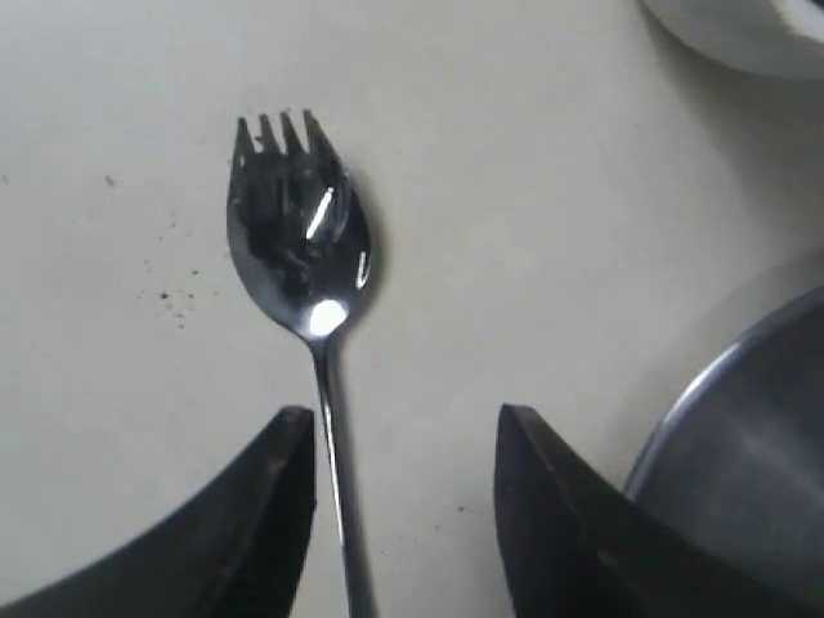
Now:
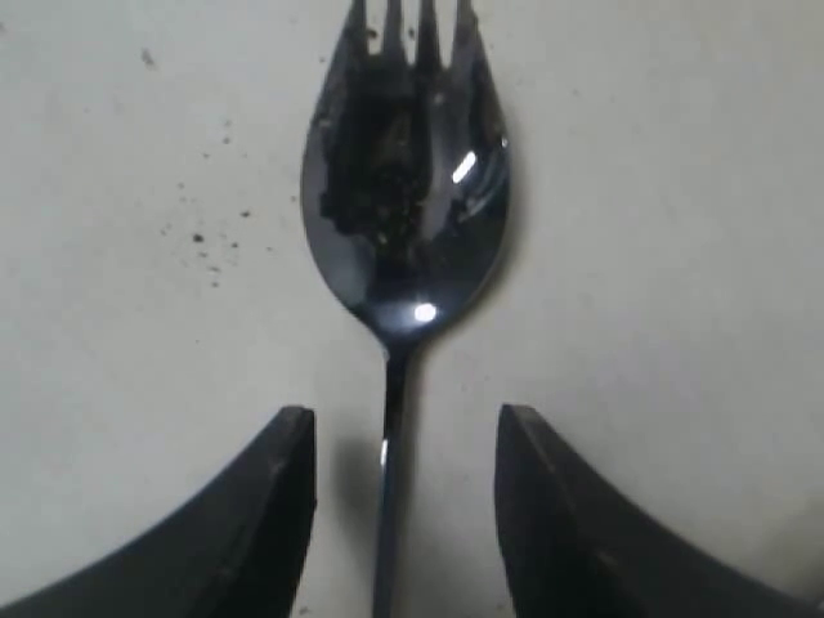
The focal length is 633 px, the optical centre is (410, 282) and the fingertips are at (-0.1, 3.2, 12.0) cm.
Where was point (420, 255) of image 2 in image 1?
[319, 275]
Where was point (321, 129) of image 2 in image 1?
[234, 205]
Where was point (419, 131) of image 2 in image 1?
[299, 195]
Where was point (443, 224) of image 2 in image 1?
[330, 252]
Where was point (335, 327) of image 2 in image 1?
[272, 340]
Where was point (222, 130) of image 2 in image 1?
[169, 219]
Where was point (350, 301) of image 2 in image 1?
[279, 318]
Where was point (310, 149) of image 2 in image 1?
[230, 220]
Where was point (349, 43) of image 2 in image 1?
[242, 148]
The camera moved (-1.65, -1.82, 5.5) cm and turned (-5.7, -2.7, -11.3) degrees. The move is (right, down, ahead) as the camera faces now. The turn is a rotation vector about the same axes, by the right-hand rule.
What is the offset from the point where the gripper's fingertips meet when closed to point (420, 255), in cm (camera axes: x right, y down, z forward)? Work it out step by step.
In image 1: (319, 275)
Lens distortion: small
With the camera's turn undone = (319, 275) rotated by (5.7, 2.7, 11.3) degrees = (358, 197)
Parallax in x = 358 − 420 = -62 px
Pixels from centre = 358 − 410 = -52 px
Depth = (focal length × move right − pixels from centre × move ahead) ÷ parallax = (633 × (-1.65) − (-52) × 5.5) ÷ (-62) = (-1044.45 − (-286)) ÷ (-62) = -758.45 ÷ (-62) = 12.2 cm
Right of the camera = (x − centre x) × depth ÷ focal length = (420 − 410) × 12.2 ÷ 633 = 0.2 cm
Down from the camera = (y − centre y) × depth ÷ focal length = (255 − 282) × 12.2 ÷ 633 = -0.5 cm
From the fingertips = (right, down, depth) − fingertips = (0.2, -0.5, 12.2) − (-0.1, 3.2, 12.0) = (0.3, -3.7, 0.2) cm
Between the fingers? no
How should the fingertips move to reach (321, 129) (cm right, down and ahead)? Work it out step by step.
In image 1: (234, 205)
Lens distortion: small
With the camera's turn undone = (234, 205) rotated by (5.7, 2.7, 11.3) degrees = (287, 111)
Parallax in x = 287 − 321 = -34 px
Pixels from centre = 287 − 410 = -123 px
Depth = (focal length × move right − pixels from centre × move ahead) ÷ parallax = (633 × (-1.65) − (-123) × 5.5) ÷ (-34) = (-1044.45 − (-676.5)) ÷ (-34) = -367.95 ÷ (-34) = 10.8 cm
Right of the camera = (x − centre x) × depth ÷ focal length = (321 − 410) × 10.8 ÷ 633 = -1.5 cm
Down from the camera = (y − centre y) × depth ÷ focal length = (129 − 282) × 10.8 ÷ 633 = -2.6 cm
From the fingertips = (right, down, depth) − fingertips = (-1.5, -2.6, 10.8) − (-0.1, 3.2, 12.0) = (-1.4, -5.8, -1.2) cm
Between the fingers? no
